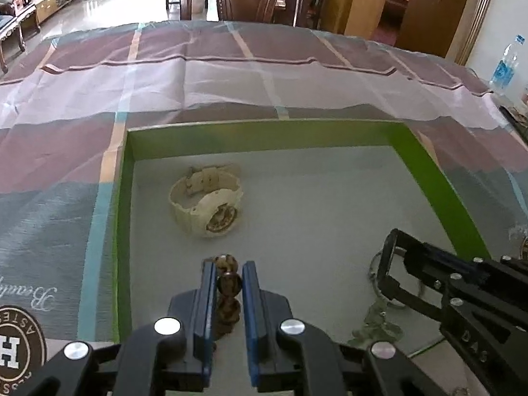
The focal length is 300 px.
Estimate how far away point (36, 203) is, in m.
0.26
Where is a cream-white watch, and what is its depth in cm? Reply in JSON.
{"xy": [215, 213], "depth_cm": 23.3}
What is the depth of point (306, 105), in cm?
39.6
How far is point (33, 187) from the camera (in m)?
0.27
